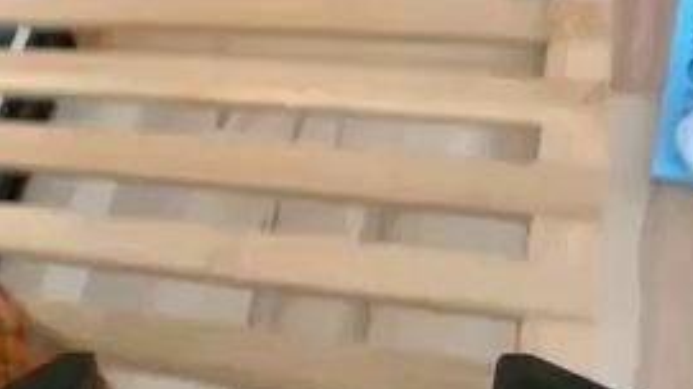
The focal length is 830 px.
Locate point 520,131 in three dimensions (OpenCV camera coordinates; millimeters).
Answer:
(44, -16, 232)

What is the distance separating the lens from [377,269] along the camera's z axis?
0.212m

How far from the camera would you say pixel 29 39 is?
0.273m

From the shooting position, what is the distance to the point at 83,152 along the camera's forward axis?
238 millimetres

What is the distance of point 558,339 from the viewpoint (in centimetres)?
20.1

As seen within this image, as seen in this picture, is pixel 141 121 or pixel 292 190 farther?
pixel 141 121

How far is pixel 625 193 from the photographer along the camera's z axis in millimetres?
404

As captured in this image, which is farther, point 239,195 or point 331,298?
point 239,195

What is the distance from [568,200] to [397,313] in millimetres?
51

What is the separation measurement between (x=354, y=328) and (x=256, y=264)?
30 millimetres

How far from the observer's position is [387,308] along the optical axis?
0.685ft

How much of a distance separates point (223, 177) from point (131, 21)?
0.068m

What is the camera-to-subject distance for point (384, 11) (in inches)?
9.90

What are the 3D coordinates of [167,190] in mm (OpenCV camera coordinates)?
(-55, -1, 249)

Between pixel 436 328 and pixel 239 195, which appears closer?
pixel 436 328

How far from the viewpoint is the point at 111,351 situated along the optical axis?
20.6cm

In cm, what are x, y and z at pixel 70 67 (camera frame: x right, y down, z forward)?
(-8.7, -4.0, 25.4)

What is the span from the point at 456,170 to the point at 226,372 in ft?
0.261

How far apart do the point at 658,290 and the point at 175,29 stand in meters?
0.241

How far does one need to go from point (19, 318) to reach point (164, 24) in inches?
4.79

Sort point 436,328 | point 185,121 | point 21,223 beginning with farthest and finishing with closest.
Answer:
point 185,121, point 21,223, point 436,328

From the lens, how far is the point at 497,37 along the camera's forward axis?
9.59 inches

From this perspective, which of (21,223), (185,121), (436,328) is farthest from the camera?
(185,121)
